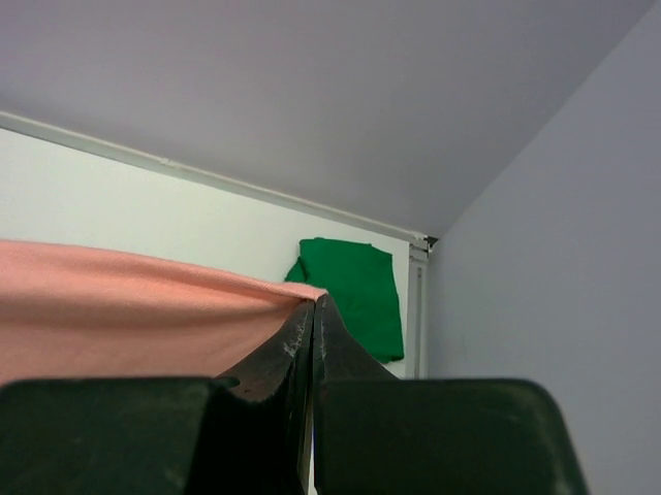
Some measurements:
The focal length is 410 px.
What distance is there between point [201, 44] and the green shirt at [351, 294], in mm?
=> 422 mm
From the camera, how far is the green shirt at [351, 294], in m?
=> 0.665 m
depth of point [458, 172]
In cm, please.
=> 67.0 cm
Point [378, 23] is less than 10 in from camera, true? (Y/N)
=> N
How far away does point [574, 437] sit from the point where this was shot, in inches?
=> 15.8 in
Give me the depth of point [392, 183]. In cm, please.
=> 71.4 cm
